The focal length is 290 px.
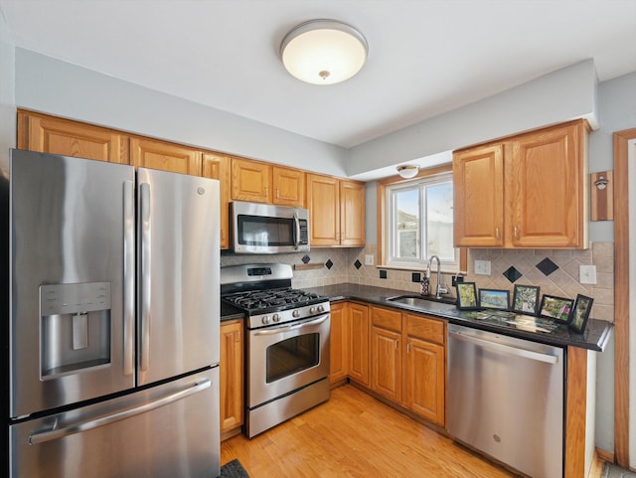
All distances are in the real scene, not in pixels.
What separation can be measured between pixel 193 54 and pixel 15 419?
1.89 metres

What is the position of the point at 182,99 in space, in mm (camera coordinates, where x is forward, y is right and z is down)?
(2070, -981, -1006)

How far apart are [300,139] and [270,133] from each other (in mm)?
336

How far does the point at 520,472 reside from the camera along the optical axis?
1713 millimetres

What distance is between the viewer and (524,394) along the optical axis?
167cm

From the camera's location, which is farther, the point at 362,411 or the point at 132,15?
the point at 362,411

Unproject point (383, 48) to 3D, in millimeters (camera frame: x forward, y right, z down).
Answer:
(1548, 352, -1031)

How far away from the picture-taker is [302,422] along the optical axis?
7.40 feet

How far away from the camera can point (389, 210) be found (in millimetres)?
3287

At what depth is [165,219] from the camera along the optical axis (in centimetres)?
150

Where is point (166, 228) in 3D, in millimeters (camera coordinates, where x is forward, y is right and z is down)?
(1504, -796, -57)

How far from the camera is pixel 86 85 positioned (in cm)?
171

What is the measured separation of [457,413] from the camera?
1964 millimetres

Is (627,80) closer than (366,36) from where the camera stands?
No

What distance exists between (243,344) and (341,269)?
5.68 ft

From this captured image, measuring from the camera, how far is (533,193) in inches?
74.2

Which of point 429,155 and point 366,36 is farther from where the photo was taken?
point 429,155

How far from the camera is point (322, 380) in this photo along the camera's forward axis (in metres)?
2.50

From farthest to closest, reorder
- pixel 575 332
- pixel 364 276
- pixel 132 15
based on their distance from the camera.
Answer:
pixel 364 276 → pixel 575 332 → pixel 132 15

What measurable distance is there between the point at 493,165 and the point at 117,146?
256cm

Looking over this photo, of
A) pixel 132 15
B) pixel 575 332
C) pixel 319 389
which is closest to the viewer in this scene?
pixel 132 15

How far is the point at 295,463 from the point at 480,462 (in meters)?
1.19

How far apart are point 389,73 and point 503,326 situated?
171 cm
